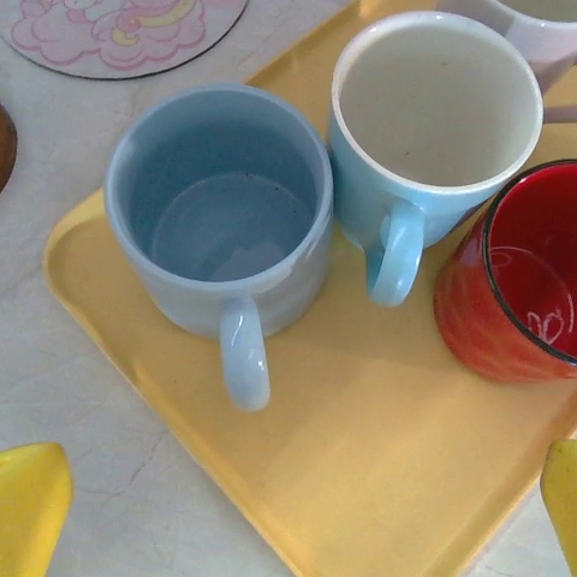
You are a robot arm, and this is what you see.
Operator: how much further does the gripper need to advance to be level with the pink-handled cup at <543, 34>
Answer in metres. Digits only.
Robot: 0.157
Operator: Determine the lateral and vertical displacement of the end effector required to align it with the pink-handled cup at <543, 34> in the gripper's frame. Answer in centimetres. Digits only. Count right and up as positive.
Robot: (10.2, 8.3)
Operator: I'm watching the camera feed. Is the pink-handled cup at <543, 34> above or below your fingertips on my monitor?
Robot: above
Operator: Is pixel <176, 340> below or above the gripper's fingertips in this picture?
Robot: above
